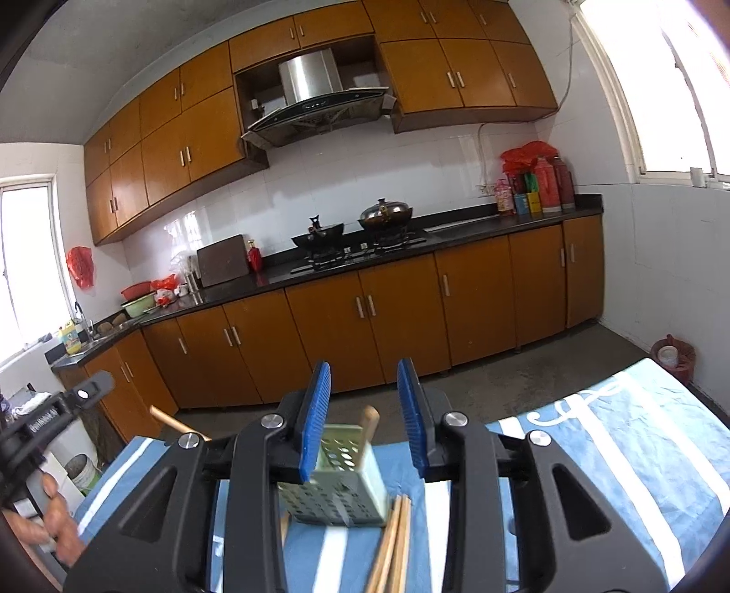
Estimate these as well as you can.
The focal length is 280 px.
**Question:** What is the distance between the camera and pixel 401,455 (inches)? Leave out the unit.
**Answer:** 14.8

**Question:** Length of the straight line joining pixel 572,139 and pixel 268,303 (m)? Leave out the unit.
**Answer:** 2.103

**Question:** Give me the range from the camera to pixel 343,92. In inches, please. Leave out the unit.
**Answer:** 45.9

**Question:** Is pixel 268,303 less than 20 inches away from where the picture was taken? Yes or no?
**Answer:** no

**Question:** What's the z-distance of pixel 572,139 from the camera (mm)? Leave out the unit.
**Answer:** 1225

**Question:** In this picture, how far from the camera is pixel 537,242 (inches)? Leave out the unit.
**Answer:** 50.0

